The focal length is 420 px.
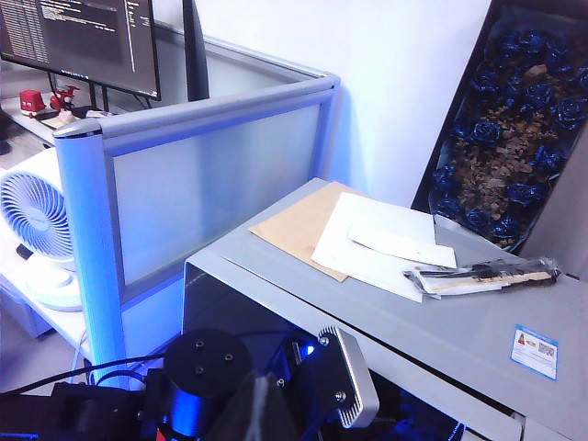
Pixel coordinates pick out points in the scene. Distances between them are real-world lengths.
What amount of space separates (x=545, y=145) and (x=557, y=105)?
0.068 meters

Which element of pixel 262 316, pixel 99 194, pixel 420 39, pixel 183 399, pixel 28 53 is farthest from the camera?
pixel 28 53

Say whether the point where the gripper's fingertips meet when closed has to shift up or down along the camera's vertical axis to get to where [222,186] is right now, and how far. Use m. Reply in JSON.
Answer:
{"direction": "up", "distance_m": 0.097}

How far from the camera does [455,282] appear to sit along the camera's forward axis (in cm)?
51.1

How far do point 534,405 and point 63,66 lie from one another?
1.438 meters

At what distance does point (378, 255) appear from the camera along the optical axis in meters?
0.544

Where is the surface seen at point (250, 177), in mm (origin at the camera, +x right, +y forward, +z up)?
(-99, 840, 83)

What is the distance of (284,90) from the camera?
0.797 meters

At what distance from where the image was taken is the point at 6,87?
1474 millimetres

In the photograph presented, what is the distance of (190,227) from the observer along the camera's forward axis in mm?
742

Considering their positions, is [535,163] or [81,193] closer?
[81,193]

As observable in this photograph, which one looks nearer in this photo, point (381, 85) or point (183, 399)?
point (183, 399)

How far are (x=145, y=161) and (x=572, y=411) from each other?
1.904 feet

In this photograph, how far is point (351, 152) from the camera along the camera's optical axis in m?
1.040

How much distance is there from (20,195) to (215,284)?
496 mm

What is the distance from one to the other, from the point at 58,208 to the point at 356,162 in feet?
2.146

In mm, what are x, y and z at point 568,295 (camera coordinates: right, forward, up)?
(348, 543, -99)

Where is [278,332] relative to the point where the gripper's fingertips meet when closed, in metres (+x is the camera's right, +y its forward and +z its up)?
(-0.013, 0.353, -0.084)

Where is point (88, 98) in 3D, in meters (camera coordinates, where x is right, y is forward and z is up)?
(-0.741, 1.479, 0.424)

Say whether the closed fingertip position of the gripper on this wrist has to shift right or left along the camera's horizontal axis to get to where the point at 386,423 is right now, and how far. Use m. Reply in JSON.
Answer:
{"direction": "right", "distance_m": 0.090}

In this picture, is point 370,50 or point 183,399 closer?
point 183,399

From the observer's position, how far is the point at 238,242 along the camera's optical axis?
0.525 metres

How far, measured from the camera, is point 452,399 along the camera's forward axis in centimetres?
37.8

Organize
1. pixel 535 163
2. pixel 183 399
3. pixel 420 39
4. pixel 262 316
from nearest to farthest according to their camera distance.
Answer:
pixel 183 399 → pixel 262 316 → pixel 535 163 → pixel 420 39

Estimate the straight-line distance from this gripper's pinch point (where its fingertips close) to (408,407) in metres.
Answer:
0.337

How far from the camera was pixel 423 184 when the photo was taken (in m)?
0.821

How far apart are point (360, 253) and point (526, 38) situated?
18.79 inches
